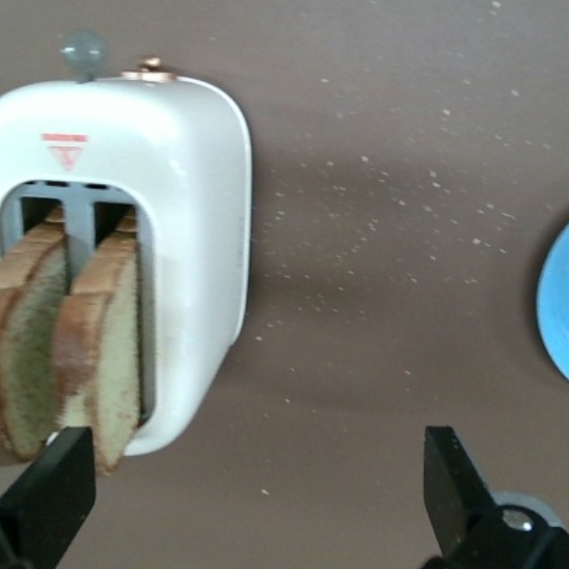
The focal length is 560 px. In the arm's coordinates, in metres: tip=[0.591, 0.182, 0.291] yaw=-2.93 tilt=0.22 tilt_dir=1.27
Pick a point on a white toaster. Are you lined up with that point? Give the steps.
White toaster: pixel (196, 235)
Going straight down, the gripper lands at: (324, 201)
Error right in the image ~ -0.060 m
Error up in the image ~ 0.017 m (measured in the arm's xy plane; from this camera angle, the point appears below the landing spot)
Image right, in the arm's axes = (cos(yaw), sin(yaw)) = (cos(-2.93), sin(-2.93)) = (-0.978, -0.210)
Image up, in the arm's axes = (-sin(yaw), cos(yaw)) = (0.210, -0.978)
Move = error right * image right + error up * image up = -0.060 * (-0.978, -0.210) + 0.017 * (0.210, -0.978) = (0.062, -0.004) m
New position = tip + move = (0.591, 0.182) + (0.062, -0.004) = (0.653, 0.178) m
Distance to move = sqrt(0.062**2 + (-0.004)**2) = 0.062 m
Lined up (within 0.02 m)? 0.062 >= 0.02, so no
